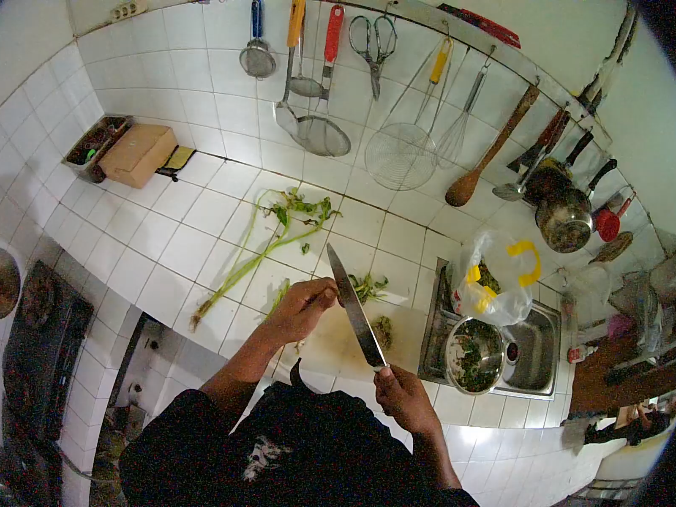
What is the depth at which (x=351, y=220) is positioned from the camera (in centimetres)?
83.5

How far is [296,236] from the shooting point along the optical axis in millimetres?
776

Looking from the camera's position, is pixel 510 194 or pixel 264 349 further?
pixel 510 194

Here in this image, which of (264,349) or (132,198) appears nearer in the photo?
(264,349)

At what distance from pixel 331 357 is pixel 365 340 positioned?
1.142 feet

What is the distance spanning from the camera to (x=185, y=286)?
0.645 m

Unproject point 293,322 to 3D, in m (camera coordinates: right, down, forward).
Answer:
(-0.061, 0.098, 0.357)

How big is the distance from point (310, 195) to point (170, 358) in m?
1.248

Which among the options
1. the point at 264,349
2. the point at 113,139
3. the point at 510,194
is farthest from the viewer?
the point at 113,139

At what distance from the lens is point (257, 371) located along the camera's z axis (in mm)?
384

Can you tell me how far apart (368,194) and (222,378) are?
26.59 inches

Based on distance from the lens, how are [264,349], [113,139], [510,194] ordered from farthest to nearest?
[113,139] → [510,194] → [264,349]

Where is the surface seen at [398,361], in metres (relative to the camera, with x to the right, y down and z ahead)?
(0.170, 0.296, 0.667)

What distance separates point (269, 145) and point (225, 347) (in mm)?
623

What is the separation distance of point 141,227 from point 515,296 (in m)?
1.185

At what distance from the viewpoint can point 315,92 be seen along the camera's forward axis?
523 millimetres

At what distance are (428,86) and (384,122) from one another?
0.505 ft

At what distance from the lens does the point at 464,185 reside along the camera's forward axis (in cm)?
63.0

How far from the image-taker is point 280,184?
836mm

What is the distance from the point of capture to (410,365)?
66.3 centimetres

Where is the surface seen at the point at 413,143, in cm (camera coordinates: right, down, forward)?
(19.4, -27.5, 59.6)

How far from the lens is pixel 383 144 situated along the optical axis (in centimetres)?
63.2
